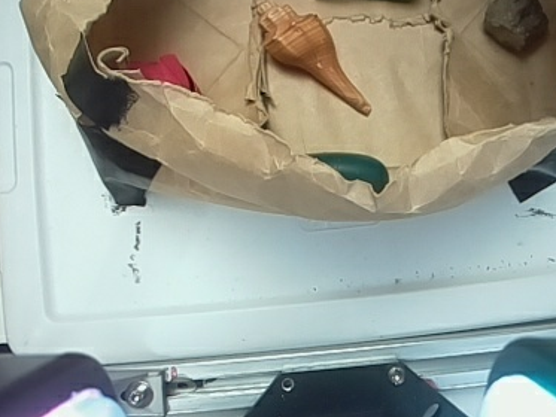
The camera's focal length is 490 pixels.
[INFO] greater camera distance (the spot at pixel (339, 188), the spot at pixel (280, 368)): spot at pixel (280, 368)
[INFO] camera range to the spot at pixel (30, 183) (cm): 29.8
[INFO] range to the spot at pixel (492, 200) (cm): 28.3
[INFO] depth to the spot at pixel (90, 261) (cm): 29.3
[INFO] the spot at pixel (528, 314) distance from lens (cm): 27.5
